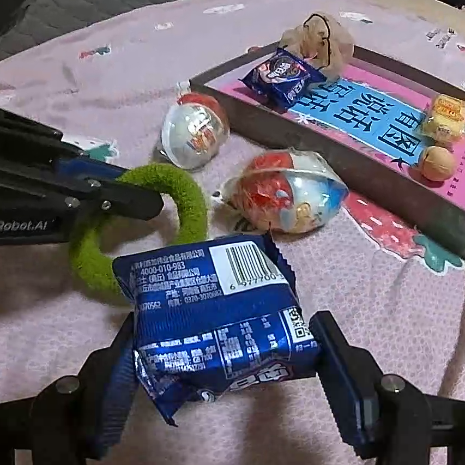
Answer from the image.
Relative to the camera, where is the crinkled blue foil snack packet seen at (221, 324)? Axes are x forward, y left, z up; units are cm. 10.0, 0.3, -2.8
